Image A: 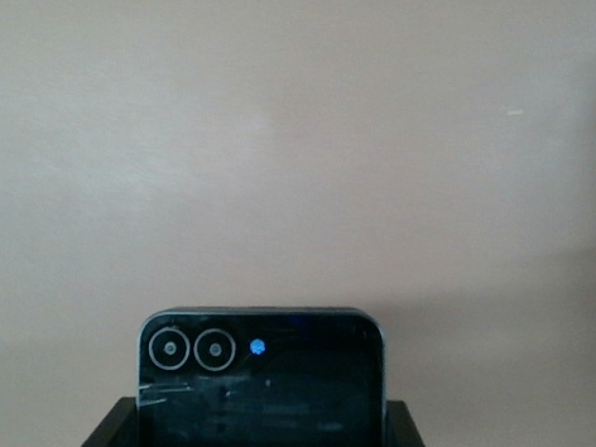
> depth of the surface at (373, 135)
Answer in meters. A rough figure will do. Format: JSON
{"result_m": 0.37}
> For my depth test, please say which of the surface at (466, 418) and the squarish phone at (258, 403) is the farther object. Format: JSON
{"result": "surface at (466, 418)"}
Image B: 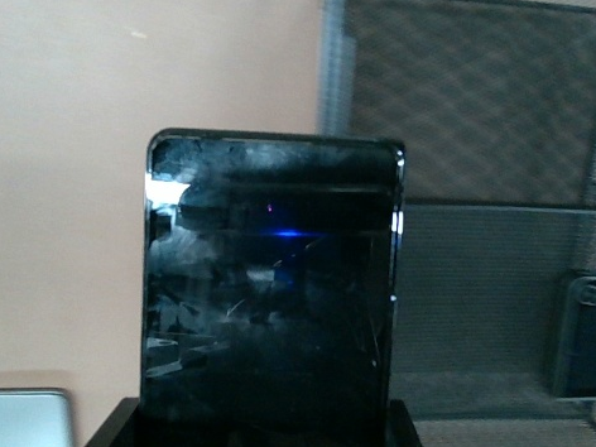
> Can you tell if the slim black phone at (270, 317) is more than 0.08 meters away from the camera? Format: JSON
{"result": true}
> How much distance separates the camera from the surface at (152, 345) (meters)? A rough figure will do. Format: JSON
{"result_m": 0.14}
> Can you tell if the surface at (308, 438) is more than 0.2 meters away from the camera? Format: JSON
{"result": false}
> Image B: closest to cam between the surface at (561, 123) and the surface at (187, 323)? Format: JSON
{"result": "surface at (187, 323)"}
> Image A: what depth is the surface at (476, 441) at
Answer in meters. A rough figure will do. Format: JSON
{"result_m": 0.37}
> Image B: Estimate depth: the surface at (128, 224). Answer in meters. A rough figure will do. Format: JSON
{"result_m": 0.39}
